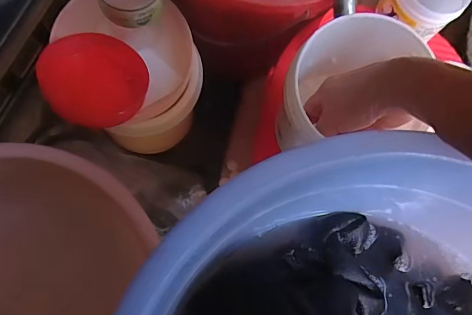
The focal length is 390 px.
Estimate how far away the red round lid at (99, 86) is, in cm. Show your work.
Opposite edges: (37, 79), (149, 79)
True size: about 12.4 cm
Size in the image = 149 - 37 = 112 px
Depth = focal length * true size / size in the image = 390 * 12.4 / 112 = 43.2 cm
